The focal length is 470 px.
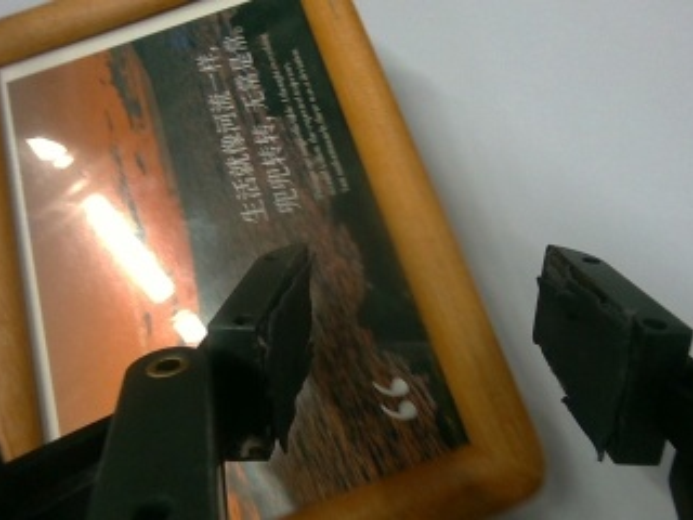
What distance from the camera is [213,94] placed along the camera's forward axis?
140mm

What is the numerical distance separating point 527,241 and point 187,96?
11.3 cm

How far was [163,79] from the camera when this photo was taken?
0.14 metres

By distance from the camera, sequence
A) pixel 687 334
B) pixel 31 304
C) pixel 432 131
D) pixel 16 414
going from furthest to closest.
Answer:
1. pixel 432 131
2. pixel 31 304
3. pixel 16 414
4. pixel 687 334

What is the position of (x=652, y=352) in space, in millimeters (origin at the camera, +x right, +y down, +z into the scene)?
(43, 13, 63)

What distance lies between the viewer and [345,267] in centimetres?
12.0

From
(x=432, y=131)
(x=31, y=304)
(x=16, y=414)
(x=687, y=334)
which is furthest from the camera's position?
(x=432, y=131)

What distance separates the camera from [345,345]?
0.11m

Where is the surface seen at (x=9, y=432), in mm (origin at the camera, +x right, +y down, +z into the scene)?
(-70, 36, 102)

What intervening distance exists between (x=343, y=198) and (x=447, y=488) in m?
0.08

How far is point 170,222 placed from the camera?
13.2 cm

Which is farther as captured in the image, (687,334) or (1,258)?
(1,258)

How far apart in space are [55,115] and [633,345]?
0.16 meters

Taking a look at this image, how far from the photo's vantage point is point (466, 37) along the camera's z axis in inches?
7.98

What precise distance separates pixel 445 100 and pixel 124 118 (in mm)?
116

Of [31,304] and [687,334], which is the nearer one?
[687,334]

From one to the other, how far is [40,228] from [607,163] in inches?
7.06

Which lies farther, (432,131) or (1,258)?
(432,131)

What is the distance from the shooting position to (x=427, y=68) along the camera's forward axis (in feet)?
0.65

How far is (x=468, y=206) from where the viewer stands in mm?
160

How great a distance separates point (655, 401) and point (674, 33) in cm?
18.7

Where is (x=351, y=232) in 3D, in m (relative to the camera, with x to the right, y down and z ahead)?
(0.002, -0.007, 0.124)

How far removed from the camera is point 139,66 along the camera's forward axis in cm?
14.6
